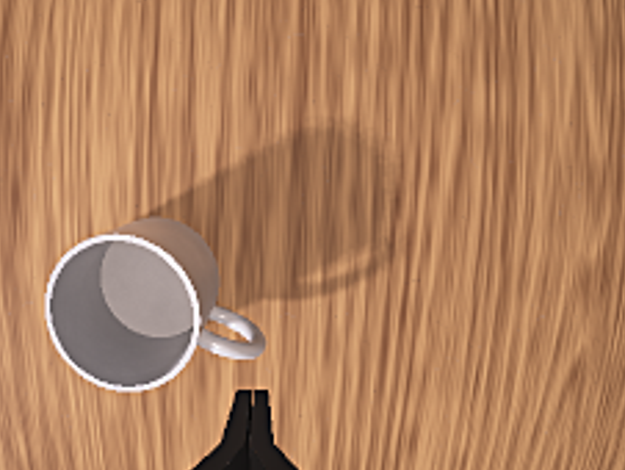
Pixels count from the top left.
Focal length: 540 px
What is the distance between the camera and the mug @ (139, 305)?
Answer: 33.8 cm
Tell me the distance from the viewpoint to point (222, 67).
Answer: 32.6 cm
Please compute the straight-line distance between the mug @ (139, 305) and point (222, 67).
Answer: 16.4 cm
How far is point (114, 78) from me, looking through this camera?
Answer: 32.2 cm
